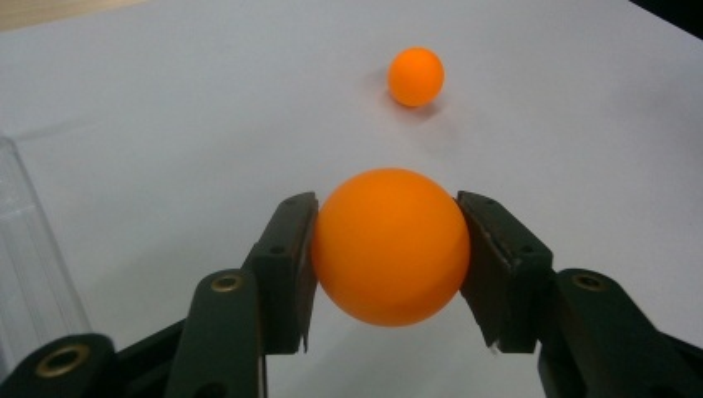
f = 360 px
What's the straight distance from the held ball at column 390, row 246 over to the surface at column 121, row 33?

0.299m

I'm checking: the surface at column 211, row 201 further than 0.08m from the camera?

Yes

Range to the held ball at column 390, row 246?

0.070m

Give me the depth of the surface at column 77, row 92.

0.233m

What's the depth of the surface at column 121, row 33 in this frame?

0.268m

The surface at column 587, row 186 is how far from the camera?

0.251m

